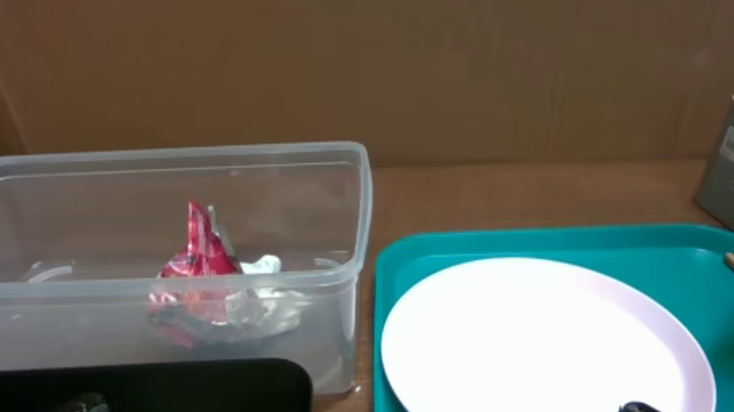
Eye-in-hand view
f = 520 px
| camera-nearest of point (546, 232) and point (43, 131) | Point (546, 232) |
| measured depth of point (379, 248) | 46.0 centimeters |
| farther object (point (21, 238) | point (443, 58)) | Point (443, 58) |
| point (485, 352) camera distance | 32.8 centimeters |
